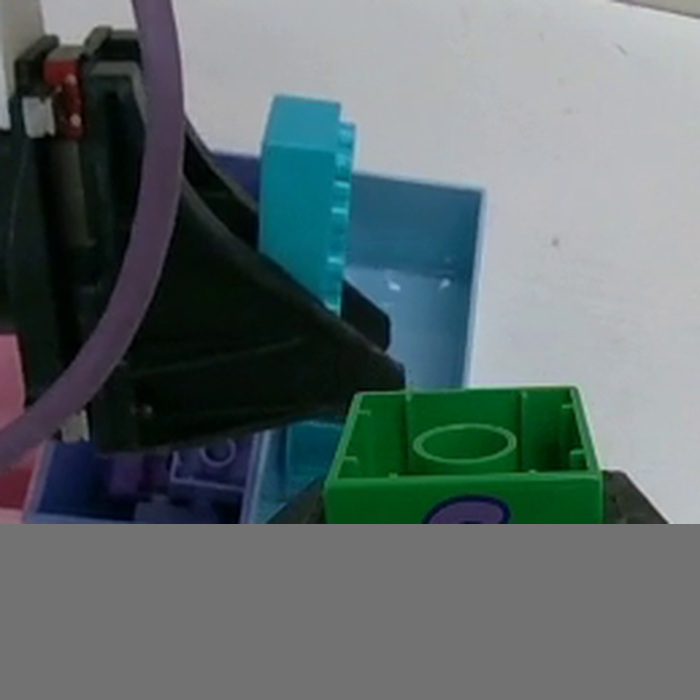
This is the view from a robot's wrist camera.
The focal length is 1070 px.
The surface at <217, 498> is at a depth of 41.6 centimetres.
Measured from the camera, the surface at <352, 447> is 13.8 centimetres away.
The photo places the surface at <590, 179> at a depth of 54.9 centimetres.
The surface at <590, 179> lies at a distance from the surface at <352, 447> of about 43.4 centimetres.
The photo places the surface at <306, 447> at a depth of 41.3 centimetres.
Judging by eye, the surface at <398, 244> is 49.4 centimetres from the camera.
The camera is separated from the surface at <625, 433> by 47.5 centimetres.
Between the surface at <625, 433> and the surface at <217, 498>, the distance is 18.6 centimetres.
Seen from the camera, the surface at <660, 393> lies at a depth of 48.6 centimetres.
